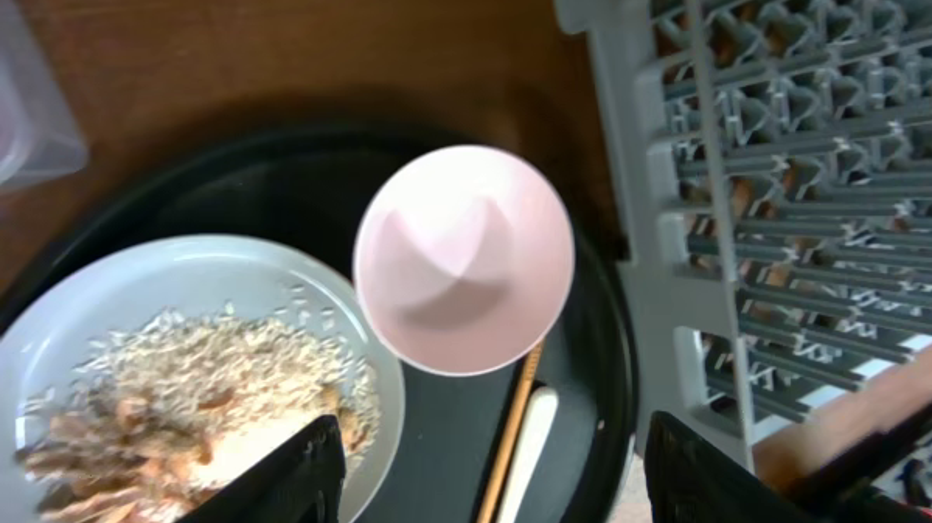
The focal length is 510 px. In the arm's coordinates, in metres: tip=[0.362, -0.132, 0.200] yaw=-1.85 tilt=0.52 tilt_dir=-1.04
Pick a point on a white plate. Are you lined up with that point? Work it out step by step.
White plate: at (191, 273)
Where the gripper would land: (373, 302)
Gap right in the picture ≈ -0.084 m
Gap up in the picture ≈ 0.013 m
Picture right, in the arm's axes = (cos(yaw), sin(yaw)) = (cos(-1.85), sin(-1.85)) = (-0.276, -0.961)
Picture up, in the arm's axes = (-sin(yaw), cos(yaw)) = (0.961, -0.276)
Move = gap right × picture right + gap up × picture up = -0.084 × (-0.276, -0.961) + 0.013 × (0.961, -0.276) = (0.036, 0.077) m
Goal = tip + move = (0.362, -0.132) + (0.036, 0.077) = (0.398, -0.055) m
Length of the move = √(0.036² + 0.077²) = 0.085 m
Lined up (within 0.02 m)? 0.085 ≥ 0.02, so no
